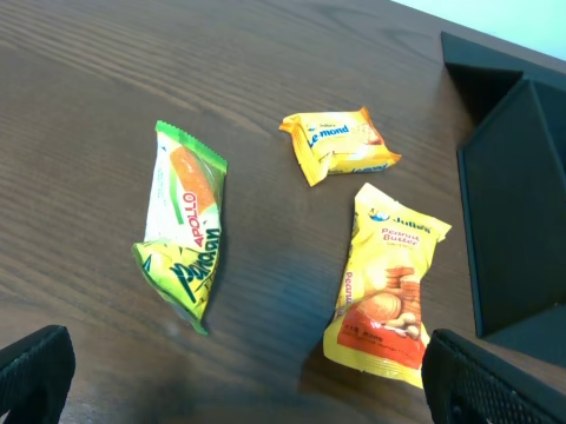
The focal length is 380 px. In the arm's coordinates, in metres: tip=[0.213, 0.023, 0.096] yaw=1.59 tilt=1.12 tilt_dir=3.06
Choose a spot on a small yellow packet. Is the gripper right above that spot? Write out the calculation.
Small yellow packet: pixel (176, 254)
Spot straight below the gripper: (195, 419)
Offset right in the image ≈ -0.019 m
Offset up in the image ≈ 0.069 m
Image right, in the arm's axes = (cos(yaw), sin(yaw)) = (cos(1.59), sin(1.59)) = (-0.019, 1.000)
Image up, in the arm's axes = (-sin(yaw), cos(yaw)) = (-1.000, -0.019)
Move = offset right × image right + offset up × image up = -0.019 × (-0.019, 1.000) + 0.069 × (-1.000, -0.019) = (-0.069, -0.020) m
Target = tip + move = (0.213, 0.023) + (-0.069, -0.020) = (0.144, 0.003) m
Length of the move = √((-0.069)² + (-0.020)²) = 0.072 m
Lined up (within 0.02 m)? 0.072 ≥ 0.02, so no
